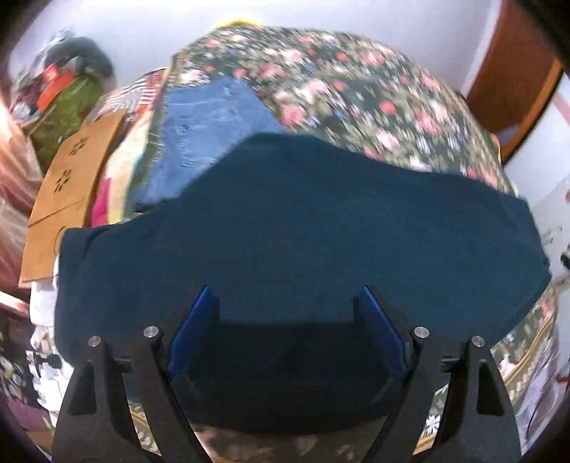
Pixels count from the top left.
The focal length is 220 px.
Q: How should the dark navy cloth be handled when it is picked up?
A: Pinch a fold or edge of the cloth gently and lift it slowly, so that the fabric beneath is not pulled along with it.
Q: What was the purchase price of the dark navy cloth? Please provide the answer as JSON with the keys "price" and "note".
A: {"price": null, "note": "The purchase price cannot be determined from the photo."}
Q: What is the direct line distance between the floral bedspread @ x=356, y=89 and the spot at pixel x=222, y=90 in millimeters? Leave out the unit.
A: 271
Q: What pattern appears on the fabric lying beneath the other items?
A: A floral pattern.
